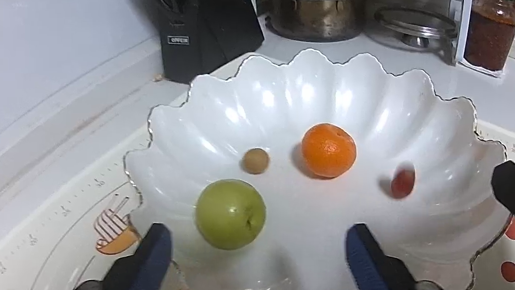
How wide does the orange seen at (326, 146) measure?
47 mm
What distance is the orange seen at (326, 146) from the camera at?
241 mm.
What is the depth value of the white bowl seen at (290, 279)?
Somewhere near 194 mm.
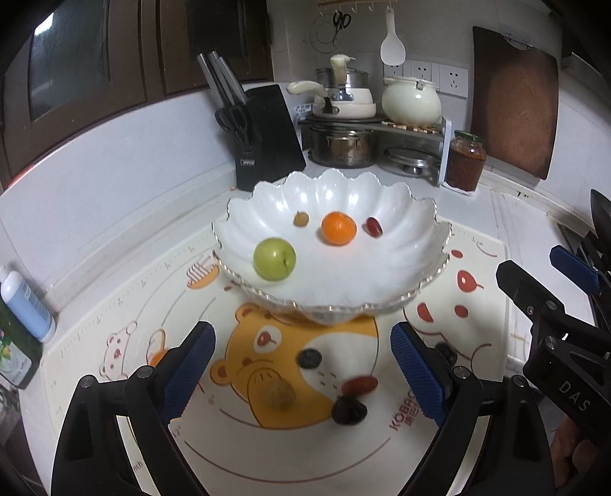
What distance is the orange seen at (338, 229) from the camera at?
298 mm.
What is the depth value of the white bowl?
Somewhere near 273 mm.
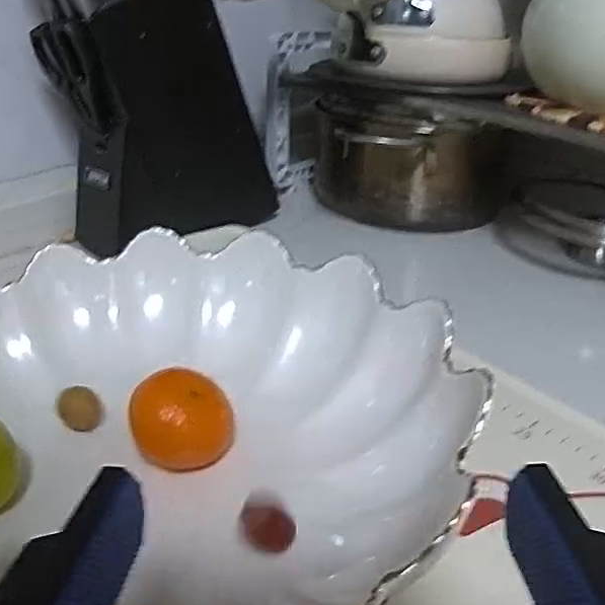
What distance is the small orange seen at (181, 422) from the camera at?
261 mm.
What is the depth value of the white scalloped bowl?
Somewhere near 298 mm.
